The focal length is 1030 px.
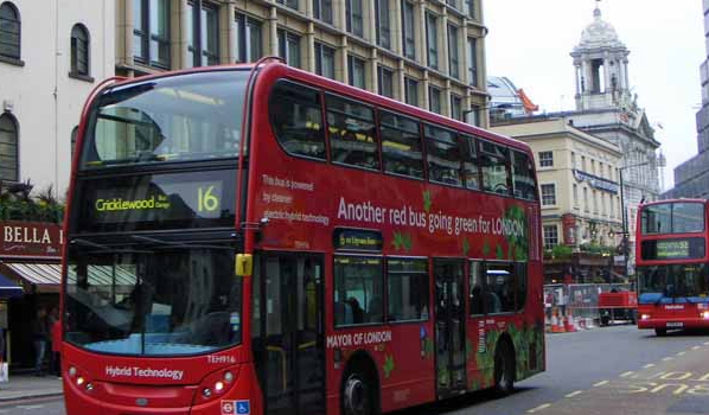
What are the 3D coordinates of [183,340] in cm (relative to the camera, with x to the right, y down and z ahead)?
(-173, 135, 1046)

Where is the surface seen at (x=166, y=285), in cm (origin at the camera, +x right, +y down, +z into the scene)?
(-192, 79, 1058)

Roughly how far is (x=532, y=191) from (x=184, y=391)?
9632 mm

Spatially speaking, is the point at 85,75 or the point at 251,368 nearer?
the point at 251,368

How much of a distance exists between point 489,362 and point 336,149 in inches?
218

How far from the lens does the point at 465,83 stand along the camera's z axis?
4940 cm

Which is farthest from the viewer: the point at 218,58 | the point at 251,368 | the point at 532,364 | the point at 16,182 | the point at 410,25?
the point at 410,25

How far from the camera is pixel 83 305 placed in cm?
1094

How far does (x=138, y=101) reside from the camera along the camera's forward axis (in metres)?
11.3

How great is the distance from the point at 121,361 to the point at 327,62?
1194 inches

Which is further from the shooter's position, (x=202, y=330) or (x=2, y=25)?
(x=2, y=25)

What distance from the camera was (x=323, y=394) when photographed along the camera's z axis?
11619 millimetres

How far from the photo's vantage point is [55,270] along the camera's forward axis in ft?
84.8

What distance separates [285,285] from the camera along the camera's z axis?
1107 centimetres

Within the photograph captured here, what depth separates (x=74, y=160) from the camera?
1131 cm

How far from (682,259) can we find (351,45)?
50.8ft

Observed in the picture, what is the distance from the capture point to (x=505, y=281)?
1689cm

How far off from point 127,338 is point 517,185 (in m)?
8.77

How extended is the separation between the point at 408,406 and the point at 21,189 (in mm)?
15387

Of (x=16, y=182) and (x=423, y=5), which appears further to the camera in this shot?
(x=423, y=5)

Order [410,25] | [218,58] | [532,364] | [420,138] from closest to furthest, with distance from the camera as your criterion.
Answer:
[420,138]
[532,364]
[218,58]
[410,25]

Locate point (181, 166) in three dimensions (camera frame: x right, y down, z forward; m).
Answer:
(-1.78, -0.42, 10.69)

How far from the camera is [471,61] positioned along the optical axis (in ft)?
169
